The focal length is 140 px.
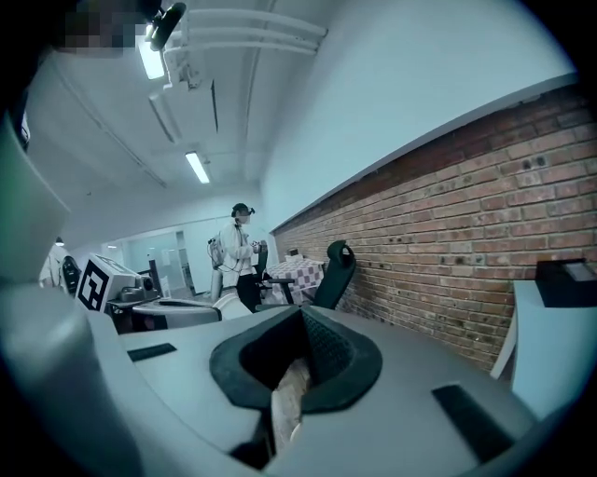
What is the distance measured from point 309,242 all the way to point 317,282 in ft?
1.981

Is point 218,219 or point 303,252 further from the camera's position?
point 218,219

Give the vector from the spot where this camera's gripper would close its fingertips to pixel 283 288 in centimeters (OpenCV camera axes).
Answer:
(-16.1, 44.4, 119.8)

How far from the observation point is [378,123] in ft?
1.895

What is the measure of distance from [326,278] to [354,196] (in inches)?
28.47

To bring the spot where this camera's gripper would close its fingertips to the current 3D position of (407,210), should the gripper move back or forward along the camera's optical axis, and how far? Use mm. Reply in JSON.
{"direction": "forward", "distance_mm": 585}

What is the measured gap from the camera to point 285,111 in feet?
5.014

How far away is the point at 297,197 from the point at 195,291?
392.6 cm

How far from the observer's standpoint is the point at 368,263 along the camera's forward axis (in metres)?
1.035

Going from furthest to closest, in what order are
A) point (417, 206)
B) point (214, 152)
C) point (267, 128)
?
point (214, 152) → point (267, 128) → point (417, 206)

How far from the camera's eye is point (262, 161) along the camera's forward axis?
3176mm

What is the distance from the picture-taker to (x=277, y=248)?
12.956 feet

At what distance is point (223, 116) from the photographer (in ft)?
5.410

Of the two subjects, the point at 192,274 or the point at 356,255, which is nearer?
the point at 356,255

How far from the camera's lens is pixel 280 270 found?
1670 millimetres

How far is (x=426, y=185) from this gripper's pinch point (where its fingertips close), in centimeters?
85.5

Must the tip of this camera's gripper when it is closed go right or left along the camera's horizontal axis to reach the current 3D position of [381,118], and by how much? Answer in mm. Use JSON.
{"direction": "right", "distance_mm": 433}

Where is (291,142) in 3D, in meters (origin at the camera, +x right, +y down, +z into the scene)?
(-0.115, -1.206, 1.584)

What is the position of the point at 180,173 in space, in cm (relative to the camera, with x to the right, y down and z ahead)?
(-304.8, -161.0, 275.2)

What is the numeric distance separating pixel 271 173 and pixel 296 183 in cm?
120.8

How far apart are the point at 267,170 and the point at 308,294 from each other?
106.58 inches

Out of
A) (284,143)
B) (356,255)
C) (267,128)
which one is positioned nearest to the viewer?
(356,255)

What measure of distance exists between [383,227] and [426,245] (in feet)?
0.988

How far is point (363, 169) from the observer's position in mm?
767

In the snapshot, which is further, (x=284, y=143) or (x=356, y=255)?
(x=284, y=143)

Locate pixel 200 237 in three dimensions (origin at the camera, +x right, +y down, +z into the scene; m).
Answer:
(-2.819, 0.004, 3.462)

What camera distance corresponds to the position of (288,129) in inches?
62.30
